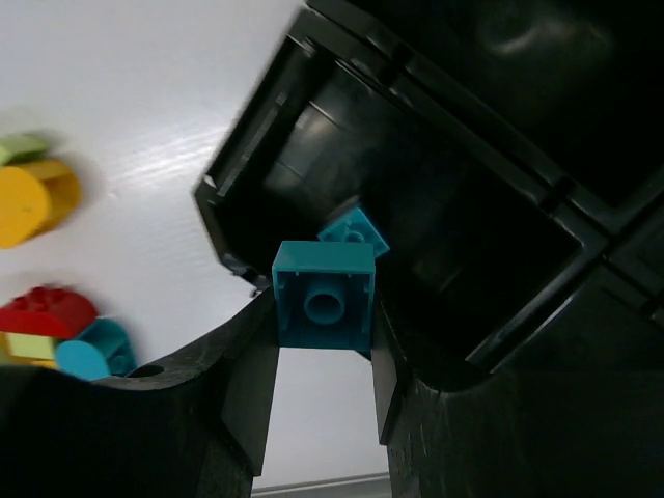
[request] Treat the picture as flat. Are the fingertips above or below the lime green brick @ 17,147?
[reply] In the picture, the fingertips are below the lime green brick @ 17,147.
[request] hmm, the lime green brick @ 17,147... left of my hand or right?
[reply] The lime green brick @ 17,147? left.
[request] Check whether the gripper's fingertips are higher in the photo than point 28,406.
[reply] Yes.
